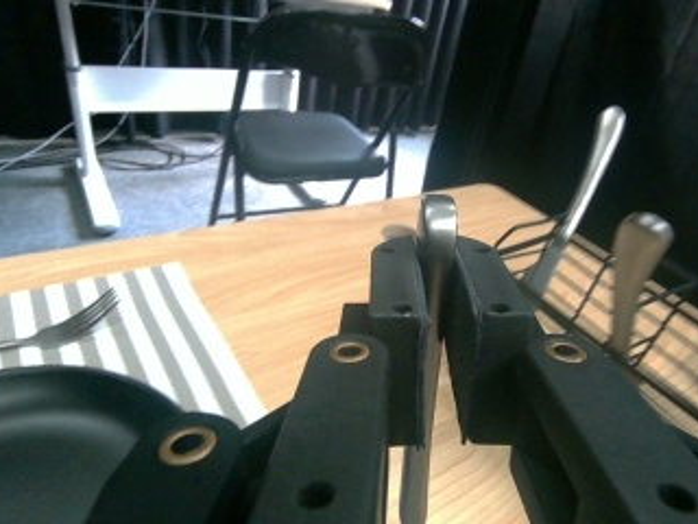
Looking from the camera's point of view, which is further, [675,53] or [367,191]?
[367,191]

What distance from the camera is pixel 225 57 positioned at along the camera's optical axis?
1.898 metres

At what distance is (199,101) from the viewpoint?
70.67 inches

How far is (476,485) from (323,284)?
22.8 centimetres

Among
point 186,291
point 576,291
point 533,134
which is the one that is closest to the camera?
point 186,291

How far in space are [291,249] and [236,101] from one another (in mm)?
651

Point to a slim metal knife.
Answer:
[430,354]

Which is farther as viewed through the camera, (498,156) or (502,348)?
(498,156)

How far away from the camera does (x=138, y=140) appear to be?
2019mm

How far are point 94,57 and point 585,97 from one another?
1679mm

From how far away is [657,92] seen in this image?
117.6cm

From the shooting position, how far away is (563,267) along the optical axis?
1.831 feet

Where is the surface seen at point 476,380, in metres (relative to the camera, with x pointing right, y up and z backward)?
(0.022, -0.020, -0.079)

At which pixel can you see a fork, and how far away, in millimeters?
(44,332), 365 millimeters

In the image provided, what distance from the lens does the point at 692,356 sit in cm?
45.3

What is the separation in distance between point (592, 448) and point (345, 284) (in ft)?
1.364

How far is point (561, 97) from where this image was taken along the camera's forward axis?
141.8cm

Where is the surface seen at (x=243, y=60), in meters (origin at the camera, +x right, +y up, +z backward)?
(-0.208, 0.401, -0.958)

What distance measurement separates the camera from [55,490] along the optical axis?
0.866 ft
